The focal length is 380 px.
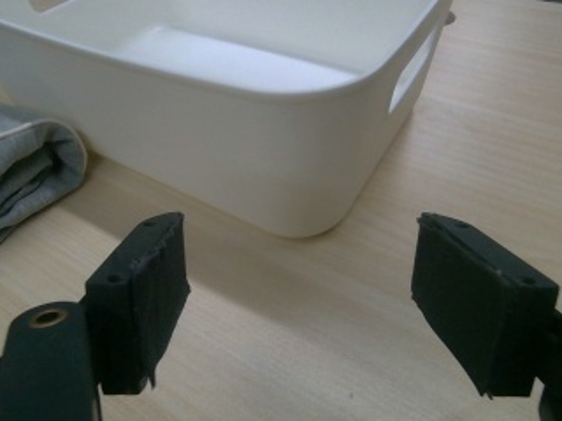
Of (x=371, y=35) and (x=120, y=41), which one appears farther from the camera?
(x=120, y=41)

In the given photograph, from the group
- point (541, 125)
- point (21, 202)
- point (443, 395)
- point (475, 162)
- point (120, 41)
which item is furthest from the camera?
point (120, 41)

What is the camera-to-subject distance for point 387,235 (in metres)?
0.207

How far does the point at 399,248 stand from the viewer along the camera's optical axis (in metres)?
0.202

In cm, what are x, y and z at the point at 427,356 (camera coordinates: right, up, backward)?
(6.3, -6.3, -16.6)

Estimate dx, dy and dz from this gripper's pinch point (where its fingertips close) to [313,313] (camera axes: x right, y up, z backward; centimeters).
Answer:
(1.1, -4.2, -6.7)

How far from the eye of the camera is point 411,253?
0.657ft

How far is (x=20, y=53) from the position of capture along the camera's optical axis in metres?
0.189

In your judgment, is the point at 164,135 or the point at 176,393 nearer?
the point at 176,393

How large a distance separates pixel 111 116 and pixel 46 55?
0.128 ft

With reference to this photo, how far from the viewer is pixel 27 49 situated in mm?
181

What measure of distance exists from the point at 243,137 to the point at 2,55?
0.158 metres

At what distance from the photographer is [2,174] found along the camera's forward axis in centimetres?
20.3

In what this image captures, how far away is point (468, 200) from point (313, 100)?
0.448ft

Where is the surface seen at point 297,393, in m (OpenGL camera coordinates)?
(0.007, -0.075, -0.157)

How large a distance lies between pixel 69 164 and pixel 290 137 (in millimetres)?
156

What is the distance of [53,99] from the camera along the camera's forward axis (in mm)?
212

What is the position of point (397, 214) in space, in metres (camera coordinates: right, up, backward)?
(0.065, -0.002, -0.217)

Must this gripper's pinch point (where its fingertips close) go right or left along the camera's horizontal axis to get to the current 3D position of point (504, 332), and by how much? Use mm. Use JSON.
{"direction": "right", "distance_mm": 36}

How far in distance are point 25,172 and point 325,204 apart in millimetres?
171

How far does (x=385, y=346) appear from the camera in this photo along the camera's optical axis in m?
0.169

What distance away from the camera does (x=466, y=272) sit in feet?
0.257

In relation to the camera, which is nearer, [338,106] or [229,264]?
[338,106]

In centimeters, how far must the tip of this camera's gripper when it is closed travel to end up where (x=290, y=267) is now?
8.6

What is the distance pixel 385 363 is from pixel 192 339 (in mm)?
85

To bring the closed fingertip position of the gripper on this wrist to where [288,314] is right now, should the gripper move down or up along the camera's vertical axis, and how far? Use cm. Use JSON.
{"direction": "down", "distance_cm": 4.3}

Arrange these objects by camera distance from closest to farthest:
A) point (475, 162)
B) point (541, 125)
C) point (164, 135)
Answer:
1. point (164, 135)
2. point (475, 162)
3. point (541, 125)
